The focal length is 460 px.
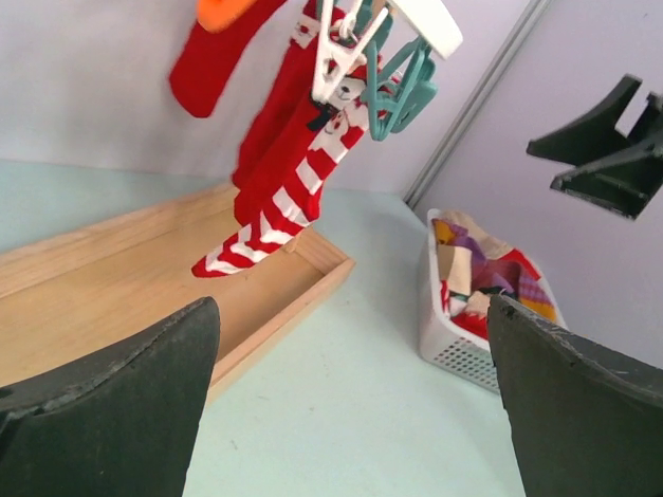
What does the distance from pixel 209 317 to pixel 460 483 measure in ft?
1.69

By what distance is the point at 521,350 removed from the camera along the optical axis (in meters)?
0.12

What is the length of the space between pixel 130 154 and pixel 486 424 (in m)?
0.66

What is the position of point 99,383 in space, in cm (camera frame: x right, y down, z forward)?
(-4.1, 2.4, 8.3)

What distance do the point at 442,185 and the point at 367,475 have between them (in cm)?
74.7

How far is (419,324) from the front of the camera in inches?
29.15

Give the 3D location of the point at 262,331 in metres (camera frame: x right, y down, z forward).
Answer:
(-0.076, 0.093, 0.516)

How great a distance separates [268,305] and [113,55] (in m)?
0.38

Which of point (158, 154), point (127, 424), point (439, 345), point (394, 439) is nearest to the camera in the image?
point (127, 424)

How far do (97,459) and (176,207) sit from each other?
58.0 centimetres

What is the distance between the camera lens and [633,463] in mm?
67

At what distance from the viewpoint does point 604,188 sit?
39.3 centimetres

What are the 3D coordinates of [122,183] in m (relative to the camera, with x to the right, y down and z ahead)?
(-0.307, -0.096, 0.686)

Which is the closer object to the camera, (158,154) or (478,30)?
(158,154)

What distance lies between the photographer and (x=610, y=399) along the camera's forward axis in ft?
0.24

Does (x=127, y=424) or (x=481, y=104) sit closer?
(x=127, y=424)

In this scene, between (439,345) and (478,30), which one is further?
(478,30)

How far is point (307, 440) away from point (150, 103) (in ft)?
1.66

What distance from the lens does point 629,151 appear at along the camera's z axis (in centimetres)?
38.1

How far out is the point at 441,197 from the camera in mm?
1087

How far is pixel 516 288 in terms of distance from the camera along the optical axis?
74.5 cm

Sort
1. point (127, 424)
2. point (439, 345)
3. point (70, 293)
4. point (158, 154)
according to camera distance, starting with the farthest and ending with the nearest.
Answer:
1. point (158, 154)
2. point (439, 345)
3. point (70, 293)
4. point (127, 424)

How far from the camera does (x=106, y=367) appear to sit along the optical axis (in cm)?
9.1
